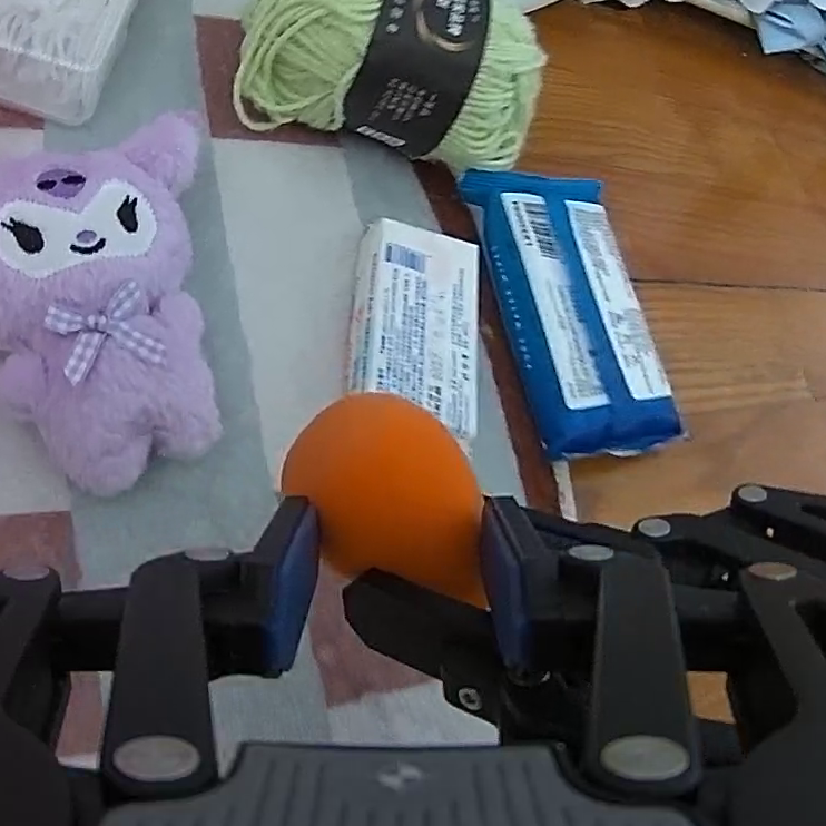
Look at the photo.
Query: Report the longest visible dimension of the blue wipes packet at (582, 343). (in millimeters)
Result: 122 millimeters.
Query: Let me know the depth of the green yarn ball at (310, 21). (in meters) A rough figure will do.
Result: 0.28 meters.
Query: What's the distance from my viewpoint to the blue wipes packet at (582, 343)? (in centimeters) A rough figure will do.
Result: 32 centimeters.
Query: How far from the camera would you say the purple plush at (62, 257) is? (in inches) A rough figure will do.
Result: 8 inches.
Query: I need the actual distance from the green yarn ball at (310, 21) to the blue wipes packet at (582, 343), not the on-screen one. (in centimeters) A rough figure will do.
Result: 16 centimeters.
